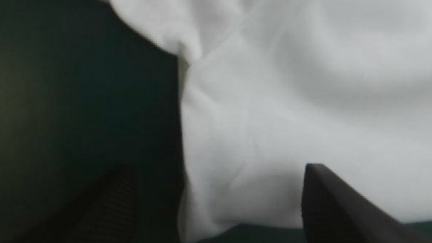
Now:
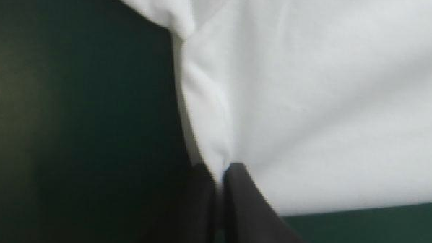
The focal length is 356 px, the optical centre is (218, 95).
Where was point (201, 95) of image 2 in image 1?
[203, 124]
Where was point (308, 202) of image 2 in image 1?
[294, 220]
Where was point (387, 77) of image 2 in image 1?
[366, 111]
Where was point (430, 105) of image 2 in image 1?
[404, 137]
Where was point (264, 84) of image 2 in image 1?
[258, 115]
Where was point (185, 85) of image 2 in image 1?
[189, 115]
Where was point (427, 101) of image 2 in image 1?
[401, 133]
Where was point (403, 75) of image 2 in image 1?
[380, 110]
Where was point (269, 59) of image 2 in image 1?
[263, 94]
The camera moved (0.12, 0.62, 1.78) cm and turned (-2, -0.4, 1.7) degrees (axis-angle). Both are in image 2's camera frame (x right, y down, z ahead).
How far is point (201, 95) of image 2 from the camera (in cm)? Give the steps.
Same point in image 1: (203, 124)
Lens distortion: small
With the camera's turn undone = (203, 124) rotated by (2, 0.4, -1.7) degrees = (206, 112)
Shift in y = 112 - 95 = 17 px
Pixels from centre = 112 - 95 = 17 px
Depth = (focal length × move down - pixels from centre × move ahead) / shift = (356 × 0.62 - 17 × 1.78) / 17 = (220.72 - 30.26) / 17 = 190.46 / 17 = 11.2 cm
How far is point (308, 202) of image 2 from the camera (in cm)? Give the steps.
Same point in image 1: (294, 220)
Lens distortion: small
With the camera's turn undone = (294, 220) rotated by (2, 0.4, -1.7) degrees = (299, 204)
Shift in x = 299 - 308 = -9 px, too small to triangulate
Depth by eye ≈ 13.1 cm
